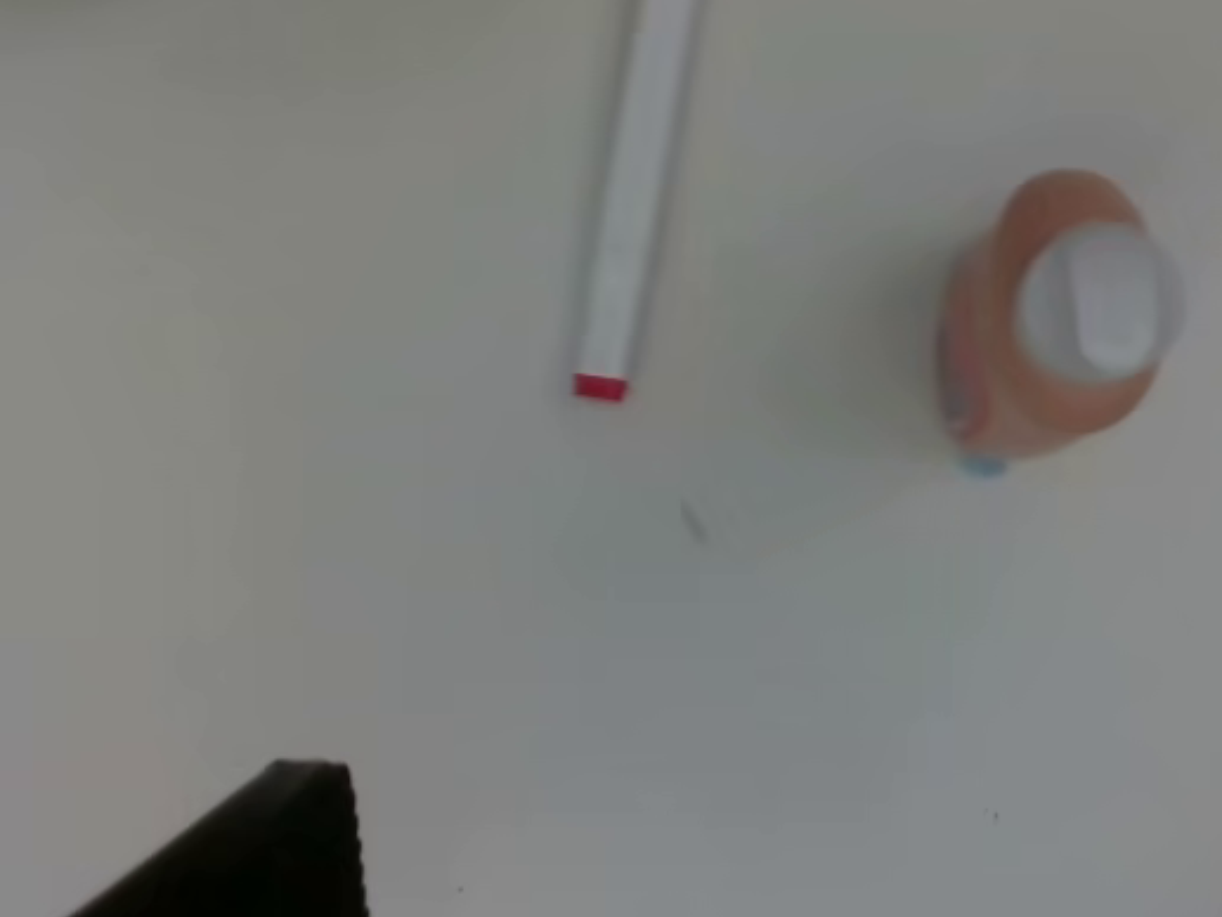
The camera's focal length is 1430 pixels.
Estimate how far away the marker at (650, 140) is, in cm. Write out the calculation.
Actual size ~ 1.5 cm
Opposite edges: (615, 134), (678, 145)
Size in pixels = sqrt((678 - 615)**2 + (145 - 134)**2) = 64 px
Depth = focal length * actual size / size in pixels = 1430 * 1.5 / 64 = 33.5 cm
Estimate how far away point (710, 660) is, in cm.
35.3
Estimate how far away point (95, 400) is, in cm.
35.6
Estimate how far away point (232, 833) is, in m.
0.105
